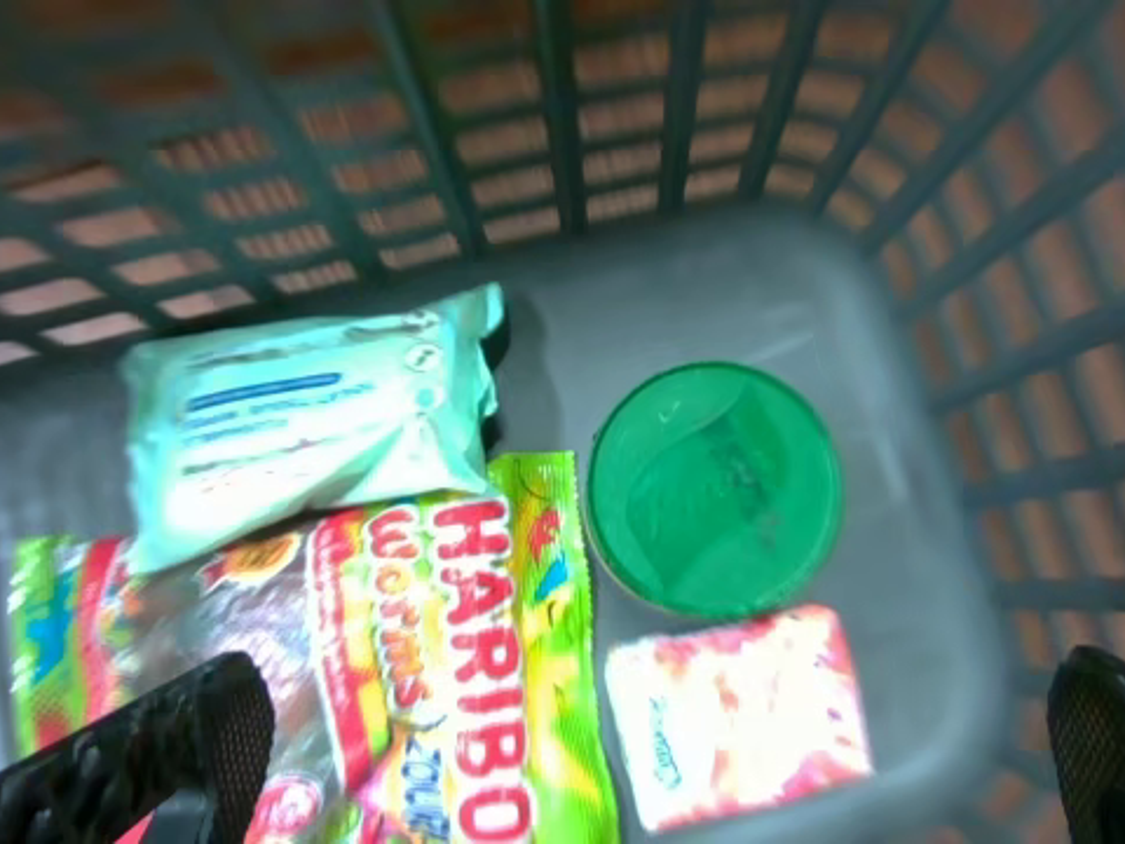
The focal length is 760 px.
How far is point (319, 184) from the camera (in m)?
0.211
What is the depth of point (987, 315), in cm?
23.1
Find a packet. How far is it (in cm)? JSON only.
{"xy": [305, 413], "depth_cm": 23.4}
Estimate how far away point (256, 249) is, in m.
0.229
